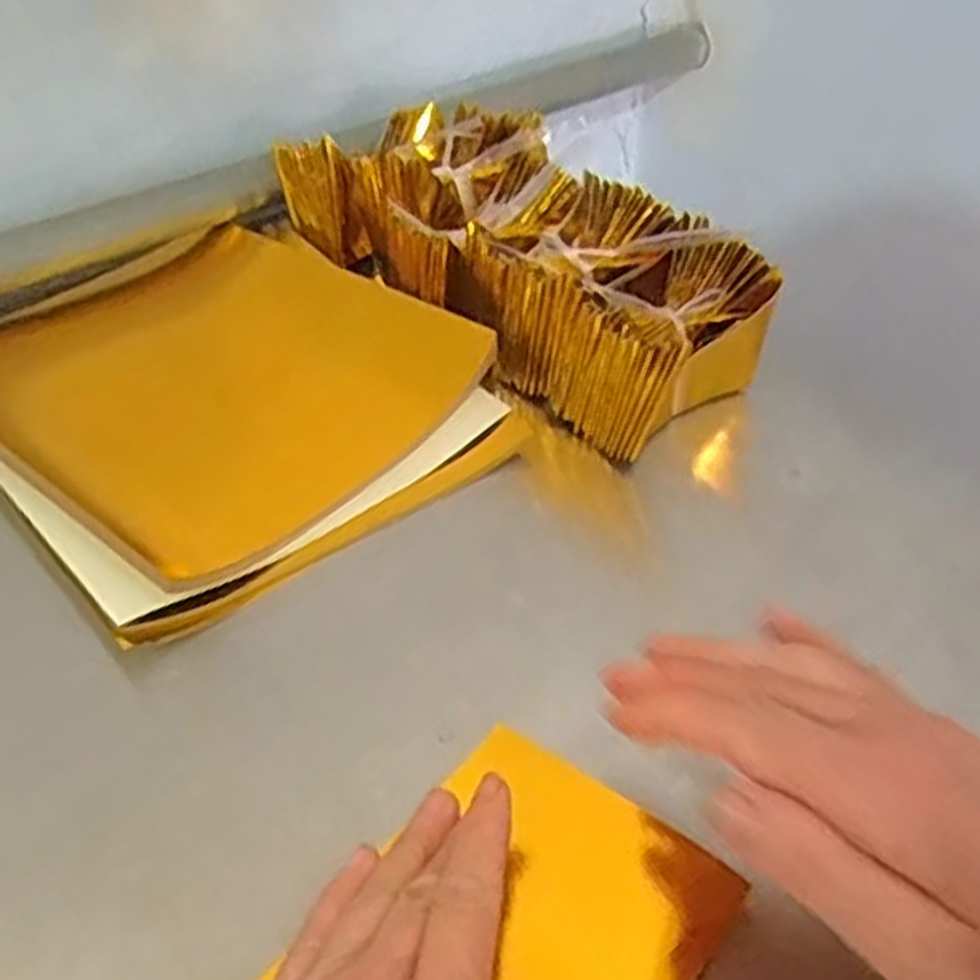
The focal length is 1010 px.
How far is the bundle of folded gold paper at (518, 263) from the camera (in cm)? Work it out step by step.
Edge pixels: (321, 137), (705, 405)
Real size ≈ 26.0 cm
Size in pixels = sqrt((705 - 321)^2 + (405 - 137)^2) = 468 px
Depth = focal length * real size / size in pixels = 1010 * 26.0 / 468 = 56.1 cm
